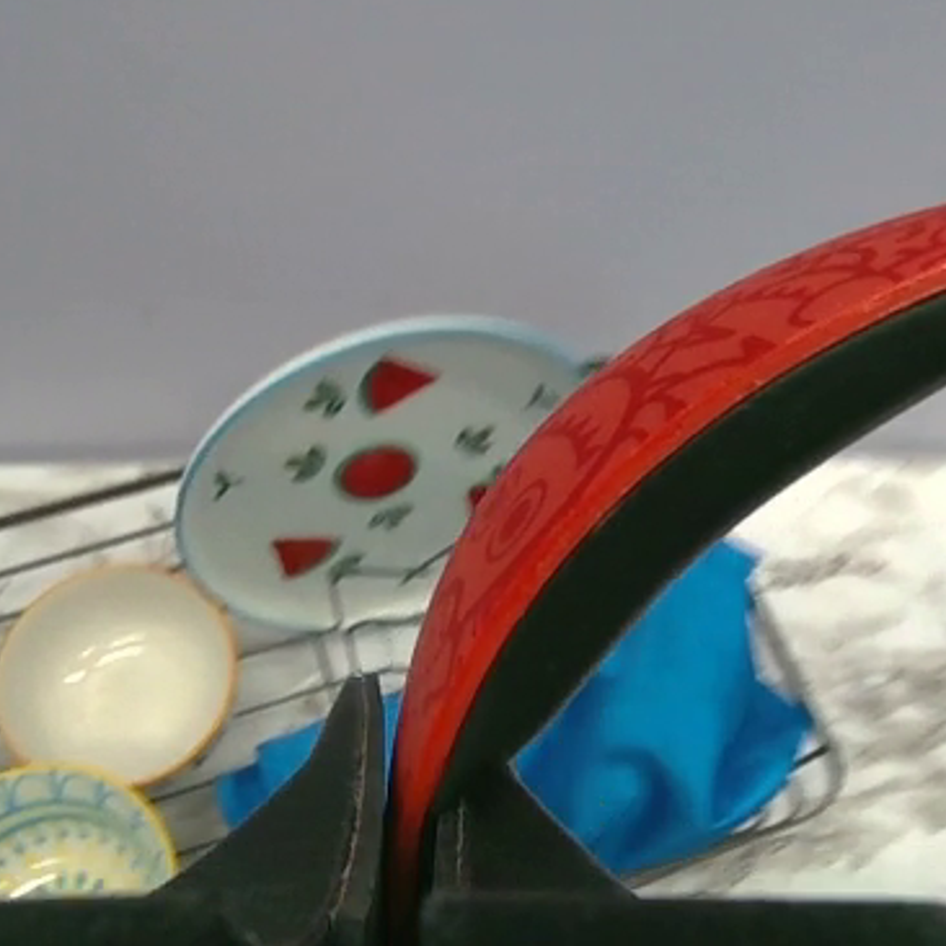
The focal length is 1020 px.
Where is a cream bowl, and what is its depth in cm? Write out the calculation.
Pixel: (117, 670)
Edge pixels: (1, 644), (236, 695)
Apparent size = √((236 - 1)² + (695 - 644)²) = 240 px
Real size ≈ 11.5 cm
Distance = focal length × real size / apparent size = 1020 × 11.5 / 240 = 48.9 cm
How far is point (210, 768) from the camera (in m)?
0.514
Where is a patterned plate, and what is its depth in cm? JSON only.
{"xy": [376, 463], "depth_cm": 47.1}
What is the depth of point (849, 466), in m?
0.629
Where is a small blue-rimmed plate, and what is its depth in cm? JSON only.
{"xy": [27, 836], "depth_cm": 44.4}
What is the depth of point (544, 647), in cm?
9.6
